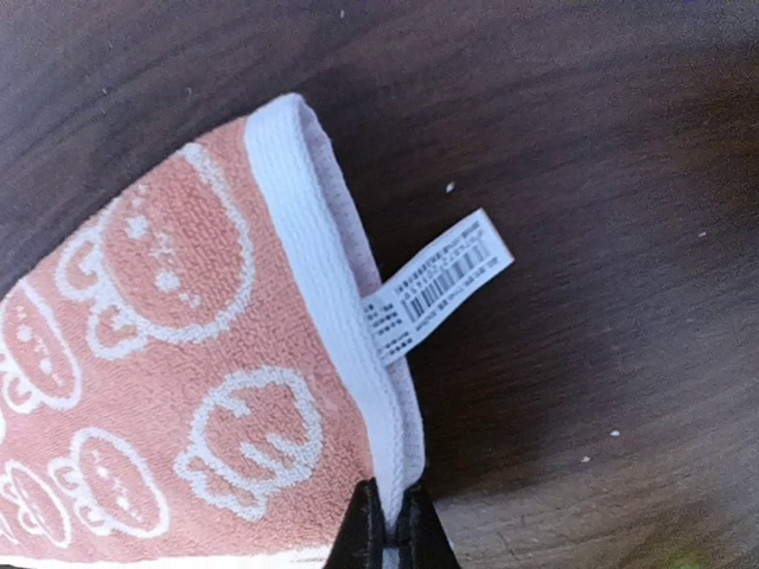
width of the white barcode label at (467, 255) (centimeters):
1.5
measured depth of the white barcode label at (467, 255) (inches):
3.7
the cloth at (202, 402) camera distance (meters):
0.098
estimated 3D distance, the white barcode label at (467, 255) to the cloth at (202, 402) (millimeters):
80
